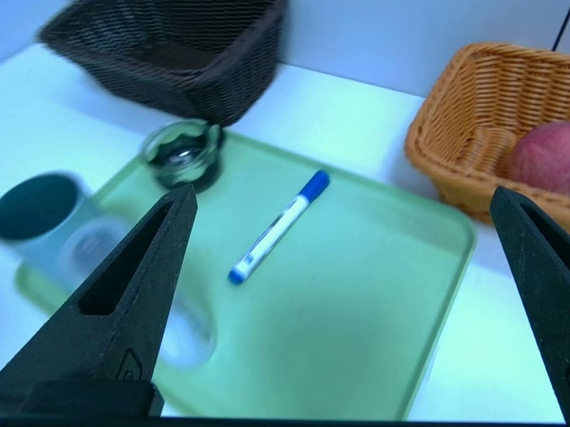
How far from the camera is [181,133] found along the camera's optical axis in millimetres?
440

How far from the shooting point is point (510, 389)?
10.62 inches

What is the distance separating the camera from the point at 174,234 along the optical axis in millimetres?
111

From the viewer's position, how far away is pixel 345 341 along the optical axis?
1.017 ft

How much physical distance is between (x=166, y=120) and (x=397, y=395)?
0.447m

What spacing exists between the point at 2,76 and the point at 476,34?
0.743 m

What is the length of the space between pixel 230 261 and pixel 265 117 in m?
0.229

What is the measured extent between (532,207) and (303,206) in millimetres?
289

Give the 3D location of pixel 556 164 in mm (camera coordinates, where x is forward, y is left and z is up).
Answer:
(298, -220, 40)

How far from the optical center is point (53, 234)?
289 mm

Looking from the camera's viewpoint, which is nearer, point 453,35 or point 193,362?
point 193,362

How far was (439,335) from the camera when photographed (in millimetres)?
298

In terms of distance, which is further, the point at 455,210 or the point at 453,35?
the point at 453,35

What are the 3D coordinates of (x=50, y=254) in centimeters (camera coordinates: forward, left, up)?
(30.0, 17.6, -3.1)

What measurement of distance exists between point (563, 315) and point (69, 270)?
0.331m

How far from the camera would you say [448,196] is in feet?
1.156

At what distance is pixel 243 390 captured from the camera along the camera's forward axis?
29.7 cm

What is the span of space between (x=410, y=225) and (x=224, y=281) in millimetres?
186

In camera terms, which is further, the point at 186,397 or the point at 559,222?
the point at 186,397

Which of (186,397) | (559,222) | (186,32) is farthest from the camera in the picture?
(186,32)

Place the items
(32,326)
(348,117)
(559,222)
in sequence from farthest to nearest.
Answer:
(348,117)
(32,326)
(559,222)

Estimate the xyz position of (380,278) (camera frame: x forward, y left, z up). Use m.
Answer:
(0.341, -0.086, -0.058)

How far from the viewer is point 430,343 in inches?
11.68
